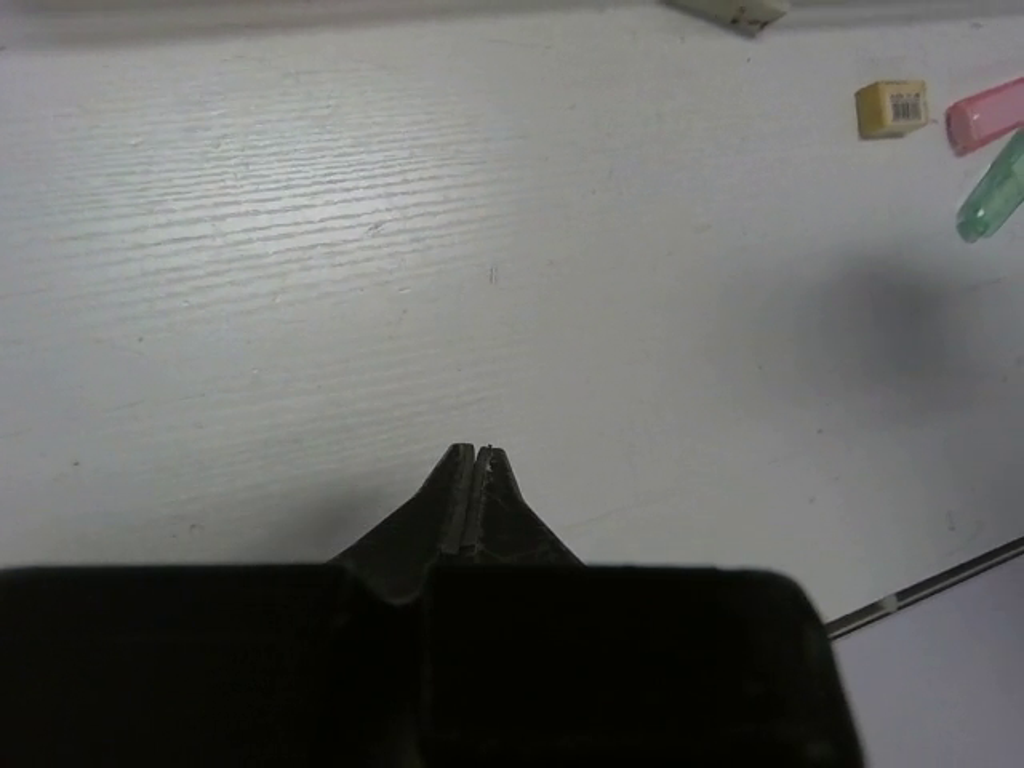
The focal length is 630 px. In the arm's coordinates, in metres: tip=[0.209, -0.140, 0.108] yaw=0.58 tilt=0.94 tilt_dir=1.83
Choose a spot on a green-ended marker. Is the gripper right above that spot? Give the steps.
Green-ended marker: pixel (997, 196)
Going straight down, the gripper lands at: (386, 430)
Offset right in the picture ~ 0.326 m
Offset up in the picture ~ 0.120 m
Picture right, in the arm's axes = (cos(yaw), sin(yaw)) = (cos(0.58), sin(0.58)) = (0.836, 0.548)
Picture up, in the arm's axes = (-sin(yaw), cos(yaw)) = (-0.548, 0.836)
Move = offset right * picture right + offset up * picture up = 0.326 * (0.836, 0.548) + 0.120 * (-0.548, 0.836) = (0.207, 0.279) m
New position = tip + move = (0.209, -0.140) + (0.207, 0.279) = (0.416, 0.139) m
Distance to move = sqrt(0.207**2 + 0.279**2) = 0.347 m
Lined up (within 0.02 m)? 0.347 >= 0.02, so no
